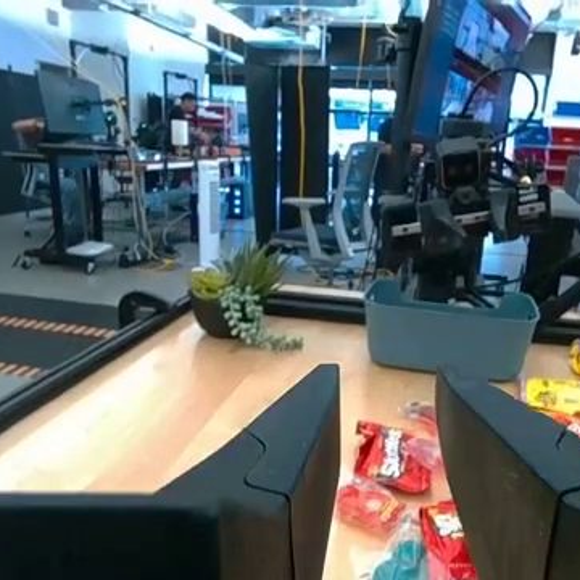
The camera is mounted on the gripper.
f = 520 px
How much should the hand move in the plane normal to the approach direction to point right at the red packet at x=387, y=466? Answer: It's 1.8cm to the right and 21.1cm down.
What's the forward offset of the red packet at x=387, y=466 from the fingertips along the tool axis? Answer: 24.4cm along the approach axis.
